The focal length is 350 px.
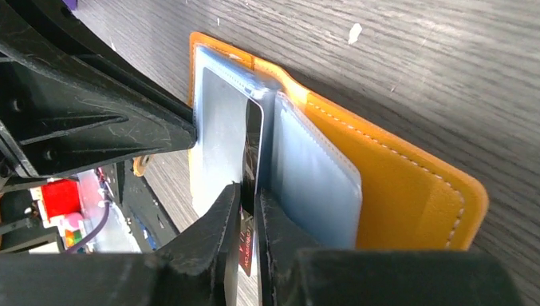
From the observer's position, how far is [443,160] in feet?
0.300

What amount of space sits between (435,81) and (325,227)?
5.2 centimetres

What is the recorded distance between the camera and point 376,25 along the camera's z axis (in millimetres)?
98

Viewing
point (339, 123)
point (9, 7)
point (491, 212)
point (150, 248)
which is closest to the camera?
point (491, 212)

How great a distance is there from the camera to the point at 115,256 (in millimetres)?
33

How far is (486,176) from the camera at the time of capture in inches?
3.31

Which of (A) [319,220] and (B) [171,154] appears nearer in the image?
(A) [319,220]

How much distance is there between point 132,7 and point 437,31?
9.10 inches

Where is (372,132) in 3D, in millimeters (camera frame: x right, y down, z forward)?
(29, -6, 100)

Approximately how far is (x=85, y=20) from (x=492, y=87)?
0.420 metres

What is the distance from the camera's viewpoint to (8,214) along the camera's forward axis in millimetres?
1320

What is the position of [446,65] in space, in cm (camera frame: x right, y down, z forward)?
(4.3, -2.1, 8.6)

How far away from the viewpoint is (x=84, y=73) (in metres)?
0.144

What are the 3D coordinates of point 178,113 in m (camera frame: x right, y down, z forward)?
(-0.047, -0.020, 0.176)

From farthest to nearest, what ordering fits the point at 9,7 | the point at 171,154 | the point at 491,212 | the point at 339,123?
the point at 171,154
the point at 9,7
the point at 339,123
the point at 491,212

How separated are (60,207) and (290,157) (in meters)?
0.847

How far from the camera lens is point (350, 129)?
105mm

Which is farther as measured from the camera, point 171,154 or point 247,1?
point 171,154

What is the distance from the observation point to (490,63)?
0.078m

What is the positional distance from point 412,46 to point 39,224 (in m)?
1.516

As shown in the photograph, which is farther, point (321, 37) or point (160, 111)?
point (160, 111)

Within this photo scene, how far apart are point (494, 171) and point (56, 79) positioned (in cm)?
15.4

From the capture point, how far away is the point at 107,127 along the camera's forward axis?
0.534 feet
